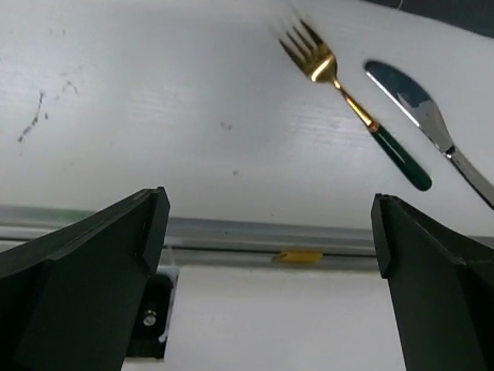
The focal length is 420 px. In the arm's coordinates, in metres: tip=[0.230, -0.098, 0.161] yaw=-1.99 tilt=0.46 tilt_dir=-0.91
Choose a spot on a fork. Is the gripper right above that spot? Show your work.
Fork: pixel (307, 48)
Spot straight below the gripper: (224, 76)
Offset right in the picture ≈ 0.056 m
Offset up in the picture ≈ 0.016 m
Picture right, in the arm's axes = (cos(yaw), sin(yaw)) = (cos(-1.99), sin(-1.99)) = (-0.407, -0.913)
Picture up, in the arm's axes = (-sin(yaw), cos(yaw)) = (0.913, -0.407)
Move = offset right · picture right + offset up · picture up = 0.056 · (-0.407, -0.913) + 0.016 · (0.913, -0.407) = (-0.008, -0.058) m
New position = tip + move = (0.230, -0.098) + (-0.008, -0.058) = (0.222, -0.156) m
Distance to move = √((-0.008)² + (-0.058)²) = 0.059 m
Lined up (within 0.02 m)? 0.059 ≥ 0.02, so no
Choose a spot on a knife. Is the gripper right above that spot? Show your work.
Knife: pixel (408, 95)
Spot straight below the gripper: (224, 76)
Offset right in the picture ≈ 0.136 m
Offset up in the picture ≈ -0.023 m
Picture right, in the arm's axes = (cos(yaw), sin(yaw)) = (cos(-1.99), sin(-1.99)) = (-0.407, -0.913)
Picture up, in the arm's axes = (-sin(yaw), cos(yaw)) = (0.913, -0.407)
Move = offset right · picture right + offset up · picture up = 0.136 · (-0.407, -0.913) + (-0.023) · (0.913, -0.407) = (-0.076, -0.115) m
New position = tip + move = (0.230, -0.098) + (-0.076, -0.115) = (0.154, -0.213) m
Distance to move = √((-0.076)² + (-0.115)²) = 0.138 m
Lined up (within 0.02 m)? 0.138 ≥ 0.02, so no
